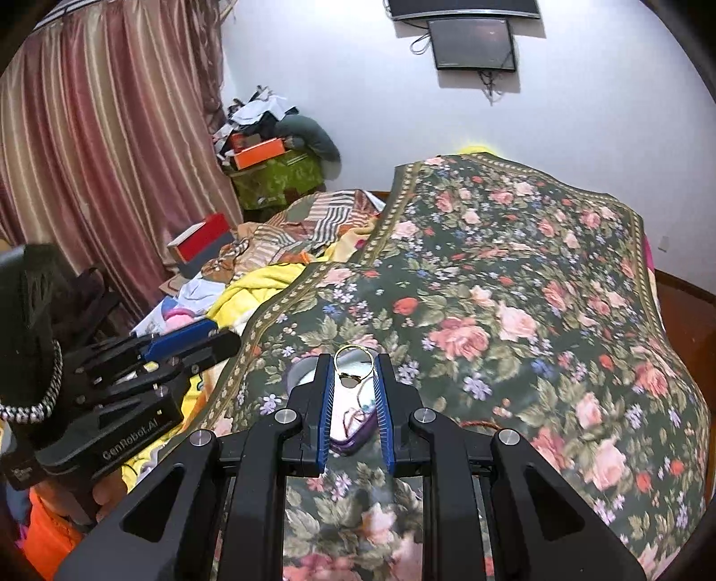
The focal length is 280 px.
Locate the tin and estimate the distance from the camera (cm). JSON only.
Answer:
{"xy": [354, 425], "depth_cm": 21.6}

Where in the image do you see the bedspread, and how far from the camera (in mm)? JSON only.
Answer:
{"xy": [515, 268], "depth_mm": 378}

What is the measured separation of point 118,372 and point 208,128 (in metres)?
2.090

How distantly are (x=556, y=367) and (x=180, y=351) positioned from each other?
1.047 ft

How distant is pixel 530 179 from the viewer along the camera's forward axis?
592 mm

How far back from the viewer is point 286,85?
4.624 feet

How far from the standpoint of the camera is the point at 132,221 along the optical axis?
3.966 ft

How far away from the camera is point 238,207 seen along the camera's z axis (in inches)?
67.10

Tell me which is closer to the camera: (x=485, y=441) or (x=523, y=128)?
(x=485, y=441)

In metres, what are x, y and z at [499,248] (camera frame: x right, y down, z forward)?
(0.289, -0.091, 0.471)

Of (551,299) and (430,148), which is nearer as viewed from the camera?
(551,299)

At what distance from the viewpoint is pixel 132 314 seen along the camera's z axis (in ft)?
4.462

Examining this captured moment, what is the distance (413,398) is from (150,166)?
6.197ft

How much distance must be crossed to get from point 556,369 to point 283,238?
0.887 meters

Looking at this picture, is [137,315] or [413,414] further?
[137,315]

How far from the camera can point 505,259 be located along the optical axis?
404mm

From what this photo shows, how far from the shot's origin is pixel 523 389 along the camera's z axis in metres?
0.216

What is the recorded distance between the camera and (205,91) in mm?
1381

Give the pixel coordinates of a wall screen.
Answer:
[472, 45]

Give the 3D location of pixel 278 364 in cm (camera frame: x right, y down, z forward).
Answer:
(-8.3, 8.1, 31.1)
